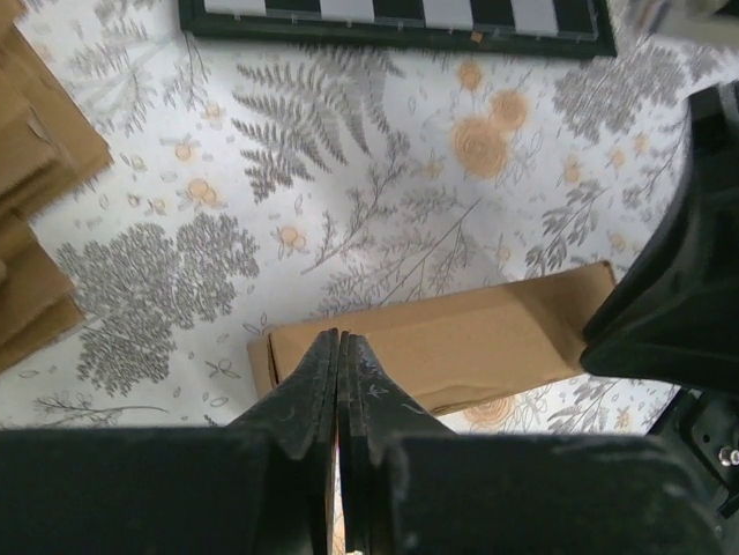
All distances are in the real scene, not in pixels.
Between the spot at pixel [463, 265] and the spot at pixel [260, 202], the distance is 14.0 centimeters.
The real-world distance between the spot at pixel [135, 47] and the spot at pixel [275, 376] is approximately 22.6 centimeters.
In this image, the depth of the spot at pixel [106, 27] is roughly 29.2 centimeters.
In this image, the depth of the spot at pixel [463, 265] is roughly 33.8 centimeters.
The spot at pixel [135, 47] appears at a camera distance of 29.5 centimeters.
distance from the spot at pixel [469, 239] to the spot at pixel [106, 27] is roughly 26.3 centimeters
